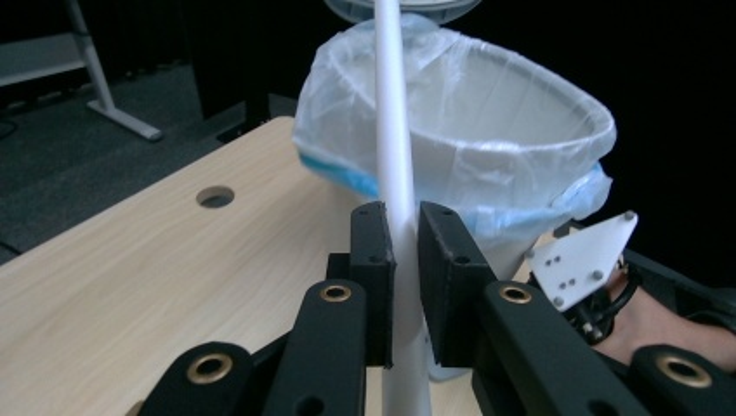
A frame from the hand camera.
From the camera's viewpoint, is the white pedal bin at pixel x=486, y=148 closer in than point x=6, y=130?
yep
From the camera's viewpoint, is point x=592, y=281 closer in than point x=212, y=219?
yep
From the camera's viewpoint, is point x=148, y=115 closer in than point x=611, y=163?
nope
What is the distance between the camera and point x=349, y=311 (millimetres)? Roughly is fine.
65
